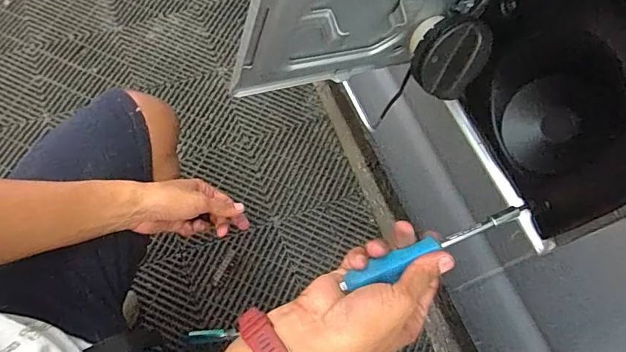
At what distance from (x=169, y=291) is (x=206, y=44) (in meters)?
0.60

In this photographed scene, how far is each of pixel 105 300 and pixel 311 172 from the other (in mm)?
532

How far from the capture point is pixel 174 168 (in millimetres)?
579

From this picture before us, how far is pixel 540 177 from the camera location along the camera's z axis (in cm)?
38.7

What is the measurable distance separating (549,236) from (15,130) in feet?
3.44

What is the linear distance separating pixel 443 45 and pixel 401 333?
0.729 ft

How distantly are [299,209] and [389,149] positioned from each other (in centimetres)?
32.9

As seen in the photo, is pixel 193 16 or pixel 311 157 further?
pixel 193 16

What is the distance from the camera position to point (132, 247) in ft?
1.82

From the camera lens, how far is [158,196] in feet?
1.63

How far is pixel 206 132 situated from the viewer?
0.97m

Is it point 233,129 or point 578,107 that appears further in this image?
point 233,129

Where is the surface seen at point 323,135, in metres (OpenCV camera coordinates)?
(0.023, -0.094, 1.003)

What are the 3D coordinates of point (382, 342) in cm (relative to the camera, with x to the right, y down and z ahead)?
(5.0, 12.1, 30.9)

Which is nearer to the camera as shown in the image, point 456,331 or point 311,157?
point 456,331

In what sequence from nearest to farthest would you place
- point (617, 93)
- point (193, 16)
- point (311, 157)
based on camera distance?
point (617, 93), point (311, 157), point (193, 16)

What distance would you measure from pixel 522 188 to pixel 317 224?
0.55 meters

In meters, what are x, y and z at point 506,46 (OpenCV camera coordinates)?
(0.161, -0.107, 0.372)

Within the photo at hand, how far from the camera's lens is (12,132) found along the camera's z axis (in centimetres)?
93.8

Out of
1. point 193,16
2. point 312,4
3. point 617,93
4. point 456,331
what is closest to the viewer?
point 312,4

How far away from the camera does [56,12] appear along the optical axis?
3.519 feet

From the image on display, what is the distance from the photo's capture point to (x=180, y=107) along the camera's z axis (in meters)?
0.98

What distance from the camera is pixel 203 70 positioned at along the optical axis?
3.414ft
